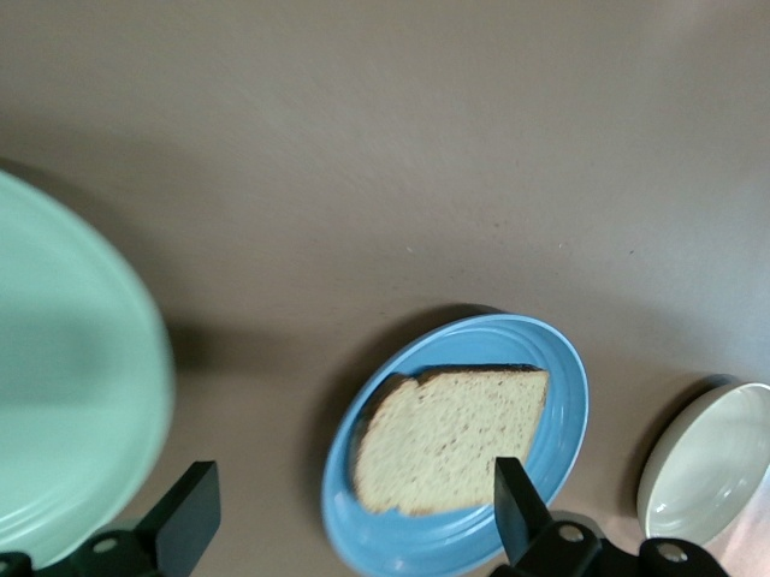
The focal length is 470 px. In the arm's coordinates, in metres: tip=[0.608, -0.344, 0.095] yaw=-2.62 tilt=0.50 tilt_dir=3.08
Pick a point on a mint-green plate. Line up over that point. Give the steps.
Mint-green plate: pixel (87, 387)
Spot straight below the gripper: (288, 345)
Offset right in the image: about -0.095 m
Offset up in the image: about 0.004 m
Image right, in the arm's axes = (cos(yaw), sin(yaw)) = (cos(-2.62), sin(-2.62)) = (-0.867, -0.498)
Image up, in the arm's axes = (-sin(yaw), cos(yaw)) = (0.498, -0.867)
Move = offset right * image right + offset up * image up = -0.095 * (-0.867, -0.498) + 0.004 * (0.498, -0.867) = (0.084, 0.044) m
New position = tip + move = (0.608, -0.344) + (0.084, 0.044) = (0.692, -0.300) m
Length of the move = sqrt(0.084^2 + 0.044^2) = 0.095 m
Lined up to begin with (within 0.02 m)? 0.095 >= 0.02, so no
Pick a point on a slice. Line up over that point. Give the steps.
Slice: pixel (434, 429)
Spot straight below the gripper: (288, 345)
Offset right in the image: about 0.085 m
Offset up in the image: about -0.071 m
Image right, in the arm's axes = (cos(yaw), sin(yaw)) = (cos(-2.62), sin(-2.62)) = (-0.867, -0.498)
Image up, in the arm's axes = (-sin(yaw), cos(yaw)) = (0.498, -0.867)
Move = offset right * image right + offset up * image up = 0.085 * (-0.867, -0.498) + (-0.071) * (0.498, -0.867) = (-0.109, 0.019) m
New position = tip + move = (0.608, -0.344) + (-0.109, 0.019) = (0.499, -0.325) m
Length of the move = sqrt((-0.109)^2 + 0.019^2) = 0.111 m
Lined up to begin with (within 0.02 m)? 0.111 >= 0.02, so no
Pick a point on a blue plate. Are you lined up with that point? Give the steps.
Blue plate: pixel (389, 543)
Spot straight below the gripper: (288, 345)
Offset right in the image: about 0.050 m
Offset up in the image: about -0.152 m
Image right, in the arm's axes = (cos(yaw), sin(yaw)) = (cos(-2.62), sin(-2.62)) = (-0.867, -0.498)
Image up, in the arm's axes = (-sin(yaw), cos(yaw)) = (0.498, -0.867)
Move = offset right * image right + offset up * image up = 0.050 * (-0.867, -0.498) + (-0.152) * (0.498, -0.867) = (-0.119, 0.107) m
New position = tip + move = (0.608, -0.344) + (-0.119, 0.107) = (0.489, -0.237) m
Length of the move = sqrt((-0.119)^2 + 0.107^2) = 0.160 m
Lined up (within 0.02 m)? 0.160 >= 0.02, so no
